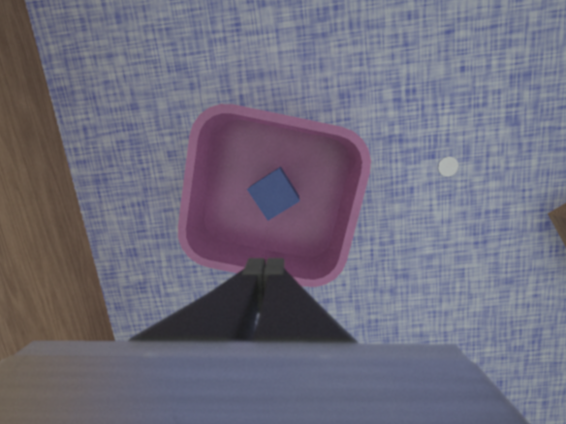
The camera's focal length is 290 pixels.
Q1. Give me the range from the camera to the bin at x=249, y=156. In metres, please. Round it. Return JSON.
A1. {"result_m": 0.31}

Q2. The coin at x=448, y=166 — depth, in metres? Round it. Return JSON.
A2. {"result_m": 0.31}

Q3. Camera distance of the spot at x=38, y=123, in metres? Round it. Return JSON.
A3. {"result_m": 0.40}

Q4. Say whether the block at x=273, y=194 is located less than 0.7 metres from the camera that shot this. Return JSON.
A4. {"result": true}

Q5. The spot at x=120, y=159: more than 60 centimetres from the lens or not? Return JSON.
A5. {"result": false}

